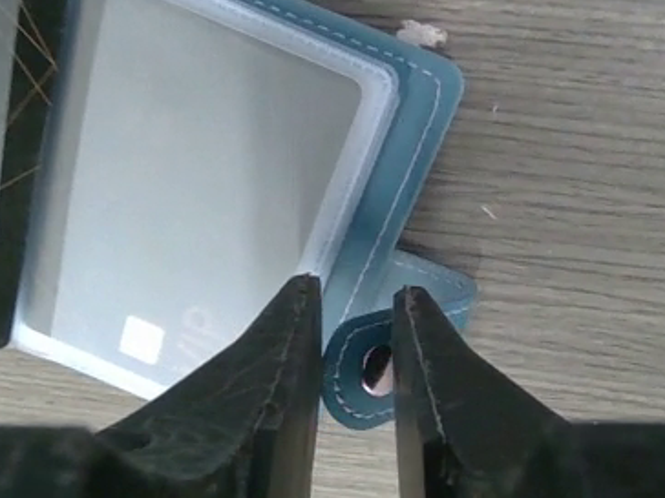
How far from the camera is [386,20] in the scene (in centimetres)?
14.0

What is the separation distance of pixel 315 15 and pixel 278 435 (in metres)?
0.085

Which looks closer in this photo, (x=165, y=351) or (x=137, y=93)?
(x=137, y=93)

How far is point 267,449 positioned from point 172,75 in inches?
3.65

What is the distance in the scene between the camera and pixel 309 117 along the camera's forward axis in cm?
14.7

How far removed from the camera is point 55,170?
0.162m

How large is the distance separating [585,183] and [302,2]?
63mm

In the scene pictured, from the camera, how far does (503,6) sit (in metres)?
0.135

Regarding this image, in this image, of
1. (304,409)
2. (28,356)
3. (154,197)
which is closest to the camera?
(304,409)

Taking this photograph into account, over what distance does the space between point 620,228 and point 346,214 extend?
54 mm

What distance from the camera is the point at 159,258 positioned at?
16.7 cm

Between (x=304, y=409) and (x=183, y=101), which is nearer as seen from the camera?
(x=304, y=409)

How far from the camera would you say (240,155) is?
15.3cm

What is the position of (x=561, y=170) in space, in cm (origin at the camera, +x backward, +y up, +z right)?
(-14.9, 1.5, 4.4)

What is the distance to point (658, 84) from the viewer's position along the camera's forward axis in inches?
5.39

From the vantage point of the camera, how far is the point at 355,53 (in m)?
0.140

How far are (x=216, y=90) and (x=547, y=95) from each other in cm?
6.1

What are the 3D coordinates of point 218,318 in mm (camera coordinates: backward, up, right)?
(-171, -15, -24)

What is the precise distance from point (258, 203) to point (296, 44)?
3.3 centimetres

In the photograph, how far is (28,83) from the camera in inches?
5.78

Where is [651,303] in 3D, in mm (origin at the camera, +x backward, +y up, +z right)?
(-159, -11, 65)

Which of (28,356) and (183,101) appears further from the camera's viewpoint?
(28,356)

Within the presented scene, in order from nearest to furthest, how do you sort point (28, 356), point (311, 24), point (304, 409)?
point (304, 409)
point (311, 24)
point (28, 356)
